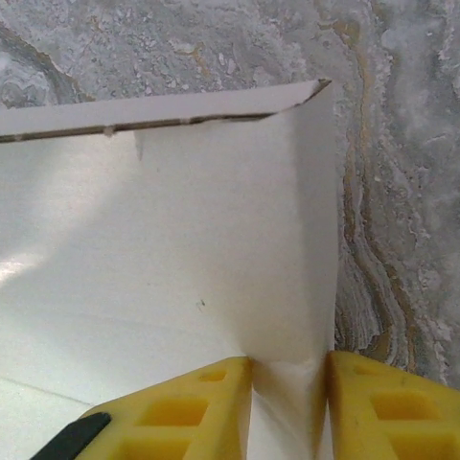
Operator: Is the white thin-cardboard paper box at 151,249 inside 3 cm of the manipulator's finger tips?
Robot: no
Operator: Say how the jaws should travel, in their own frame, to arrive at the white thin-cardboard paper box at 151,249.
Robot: left: 3.8 cm, up: 2.2 cm, forward: 2.4 cm
